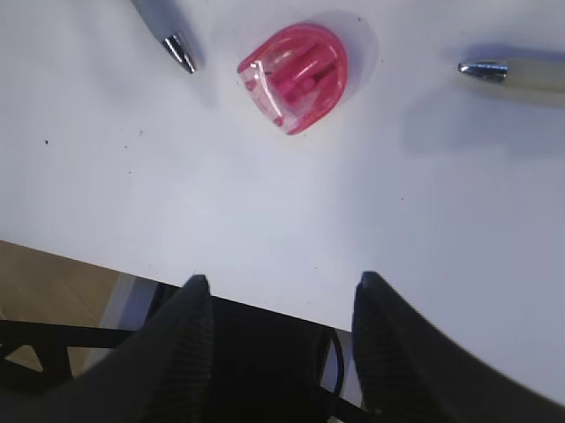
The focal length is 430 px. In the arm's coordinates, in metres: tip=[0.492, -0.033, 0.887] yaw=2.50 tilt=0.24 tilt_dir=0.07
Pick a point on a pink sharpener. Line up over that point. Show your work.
Pink sharpener: pixel (293, 77)
Where the gripper would land: (312, 143)
Error right in the image ~ -0.008 m
Error up in the image ~ 0.034 m
Image right, in the arm's axes = (cos(yaw), sin(yaw)) = (cos(2.50), sin(2.50)) = (-0.801, 0.598)
Image up, in the arm's axes = (-sin(yaw), cos(yaw)) = (-0.598, -0.801)
Move = error right * image right + error up * image up = -0.008 * (-0.801, 0.598) + 0.034 * (-0.598, -0.801) = (-0.014, -0.032) m
Target = tip + move = (0.492, -0.033) + (-0.014, -0.032) = (0.478, -0.065) m
Length of the move = sqrt((-0.014)**2 + (-0.032)**2) = 0.035 m
Lined up before moving (within 0.02 m)? 0.035 >= 0.02, so no
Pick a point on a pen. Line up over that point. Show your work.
Pen: pixel (518, 72)
Where the gripper would land: (312, 143)
Error right in the image ~ 0.074 m
Error up in the image ~ 0.038 m
Image right, in the arm's axes = (cos(yaw), sin(yaw)) = (cos(2.50), sin(2.50)) = (-0.801, 0.598)
Image up, in the arm's axes = (-sin(yaw), cos(yaw)) = (-0.598, -0.801)
Move = error right * image right + error up * image up = 0.074 * (-0.801, 0.598) + 0.038 * (-0.598, -0.801) = (-0.082, 0.014) m
Target = tip + move = (0.492, -0.033) + (-0.082, 0.014) = (0.410, -0.019) m
Length of the move = sqrt((-0.082)**2 + 0.014**2) = 0.083 m
Lined up before moving (within 0.02 m)? 0.083 >= 0.02, so no
